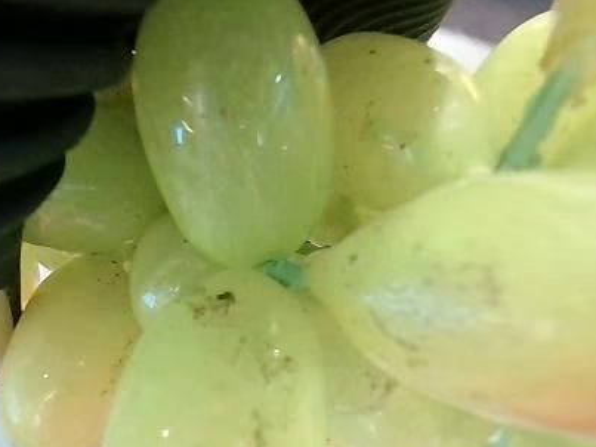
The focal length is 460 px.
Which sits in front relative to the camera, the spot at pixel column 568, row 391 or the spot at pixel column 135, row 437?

spot at pixel column 568, row 391

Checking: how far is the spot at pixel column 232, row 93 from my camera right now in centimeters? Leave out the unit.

6.2

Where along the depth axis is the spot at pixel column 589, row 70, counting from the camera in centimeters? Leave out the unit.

7.1

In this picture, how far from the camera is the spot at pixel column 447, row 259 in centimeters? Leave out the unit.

9.2

